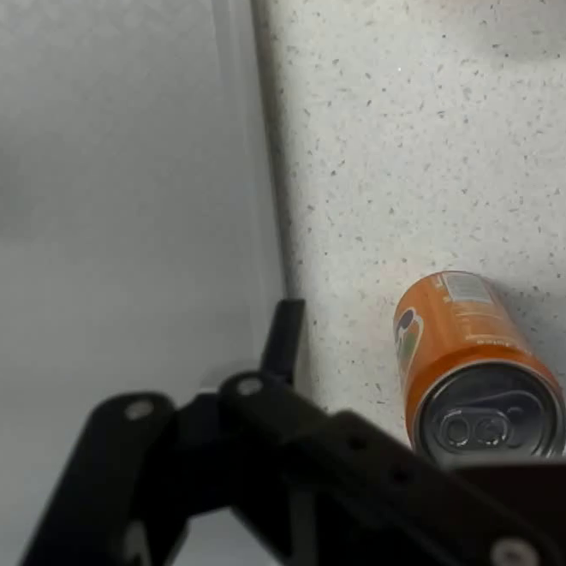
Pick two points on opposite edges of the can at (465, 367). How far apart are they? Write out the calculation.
Physical span ≈ 5.0 cm
Edge pixels: (400, 376), (538, 357)
Span in the image = √((538 − 400)² + (376 − 357)²) = 139 px
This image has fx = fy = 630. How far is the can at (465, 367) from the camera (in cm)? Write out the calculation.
Depth = focal length × physical span ÷ span in the image = 630 × 5.0 ÷ 139 = 22.7 cm
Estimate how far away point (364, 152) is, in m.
0.29
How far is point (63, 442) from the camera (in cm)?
33.2
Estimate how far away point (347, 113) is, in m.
0.29
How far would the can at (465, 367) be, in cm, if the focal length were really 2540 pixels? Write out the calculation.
Depth = focal length × physical span ÷ span in the image = 2540 × 5.0 ÷ 139 = 91.4 cm
